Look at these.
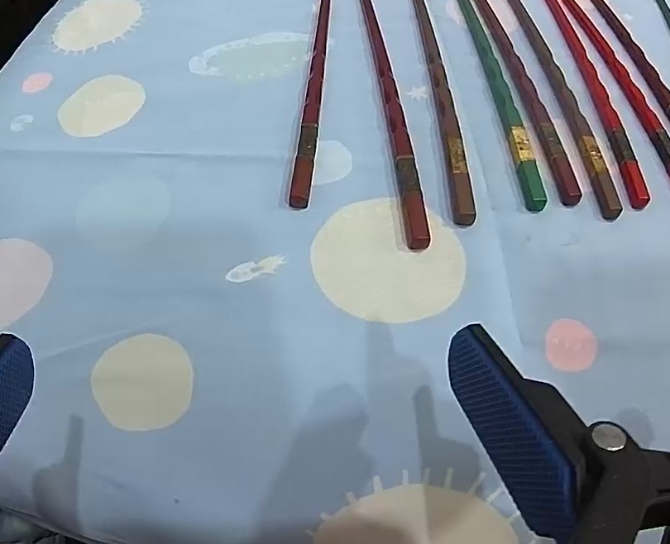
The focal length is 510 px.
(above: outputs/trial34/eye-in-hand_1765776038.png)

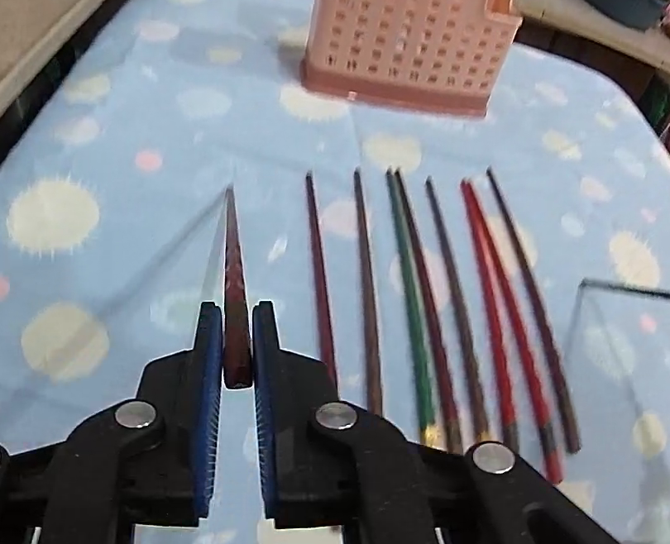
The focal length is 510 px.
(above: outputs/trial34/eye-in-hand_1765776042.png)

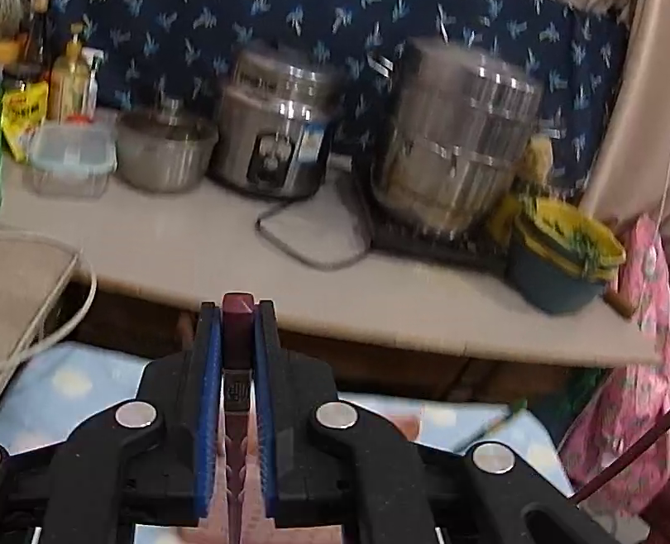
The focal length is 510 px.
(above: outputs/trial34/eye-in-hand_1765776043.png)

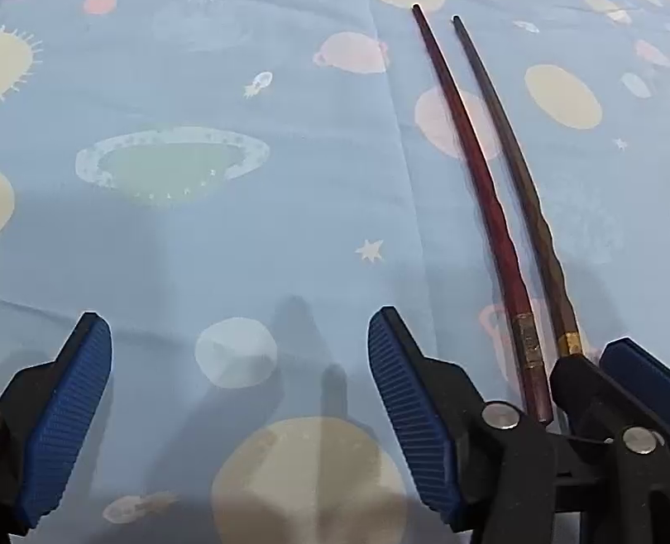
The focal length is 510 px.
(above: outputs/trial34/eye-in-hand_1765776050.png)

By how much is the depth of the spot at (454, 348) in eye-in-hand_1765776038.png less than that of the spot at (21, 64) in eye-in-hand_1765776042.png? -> 6.0 inches
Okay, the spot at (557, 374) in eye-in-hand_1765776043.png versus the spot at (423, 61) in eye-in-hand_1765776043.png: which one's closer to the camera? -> The spot at (423, 61) in eye-in-hand_1765776043.png
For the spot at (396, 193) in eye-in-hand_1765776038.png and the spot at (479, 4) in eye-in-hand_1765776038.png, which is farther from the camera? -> The spot at (479, 4) in eye-in-hand_1765776038.png
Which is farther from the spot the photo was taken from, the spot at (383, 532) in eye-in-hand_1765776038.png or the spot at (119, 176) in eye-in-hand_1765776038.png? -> The spot at (119, 176) in eye-in-hand_1765776038.png
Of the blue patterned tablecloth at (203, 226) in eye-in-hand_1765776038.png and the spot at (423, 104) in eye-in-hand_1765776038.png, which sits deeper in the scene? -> The spot at (423, 104) in eye-in-hand_1765776038.png
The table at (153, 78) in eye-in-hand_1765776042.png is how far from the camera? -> 15.5 inches
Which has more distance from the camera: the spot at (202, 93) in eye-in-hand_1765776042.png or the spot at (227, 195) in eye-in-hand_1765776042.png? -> The spot at (202, 93) in eye-in-hand_1765776042.png
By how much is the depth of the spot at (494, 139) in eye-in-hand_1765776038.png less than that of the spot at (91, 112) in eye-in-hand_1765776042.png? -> 5.6 inches
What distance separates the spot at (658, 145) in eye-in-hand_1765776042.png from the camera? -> 21.7 inches
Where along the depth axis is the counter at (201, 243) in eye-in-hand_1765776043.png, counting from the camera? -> 30.1 inches
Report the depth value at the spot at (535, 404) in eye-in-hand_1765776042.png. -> 11.4 inches
